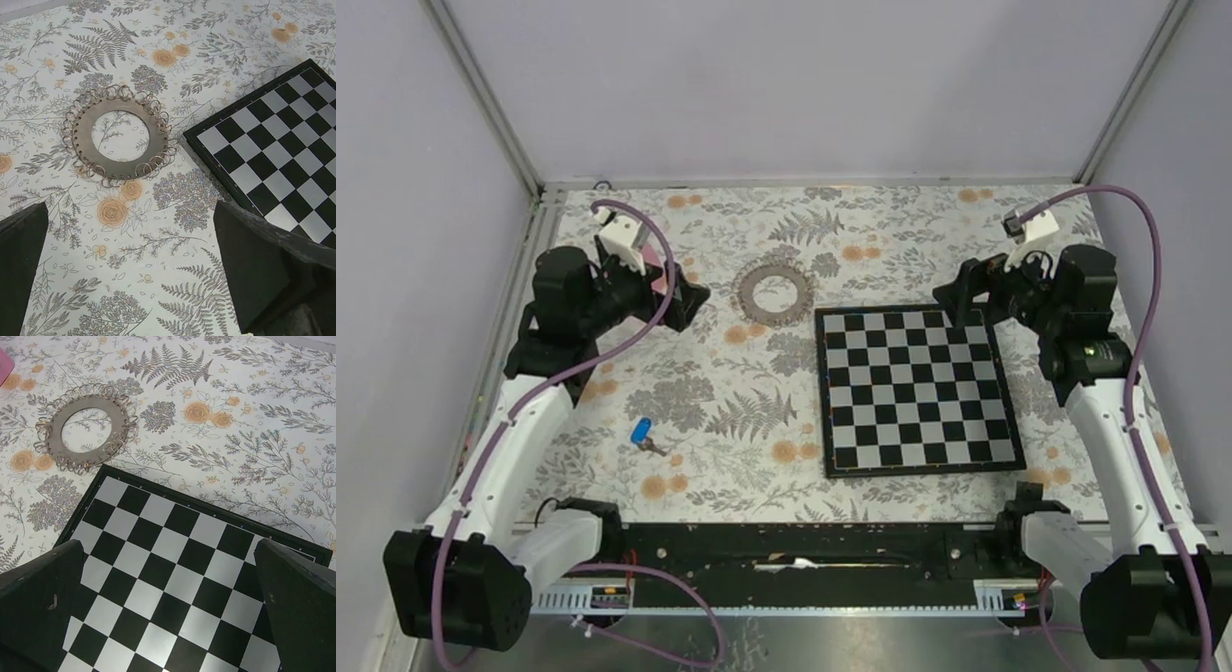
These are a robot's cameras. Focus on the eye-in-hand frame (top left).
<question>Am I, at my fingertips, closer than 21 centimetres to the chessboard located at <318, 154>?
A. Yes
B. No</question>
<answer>B.</answer>
